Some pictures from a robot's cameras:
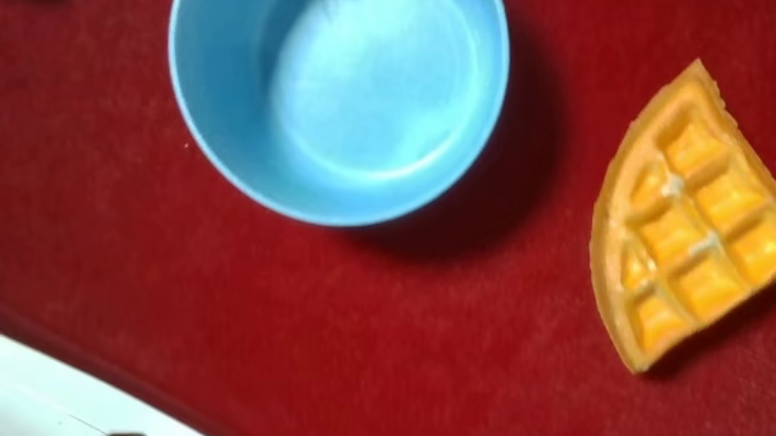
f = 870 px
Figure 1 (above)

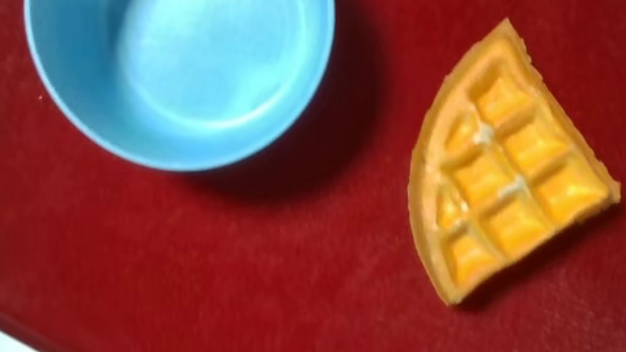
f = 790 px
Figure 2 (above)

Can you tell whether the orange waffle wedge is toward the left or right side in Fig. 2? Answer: right
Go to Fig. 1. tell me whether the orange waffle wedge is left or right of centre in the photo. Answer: right
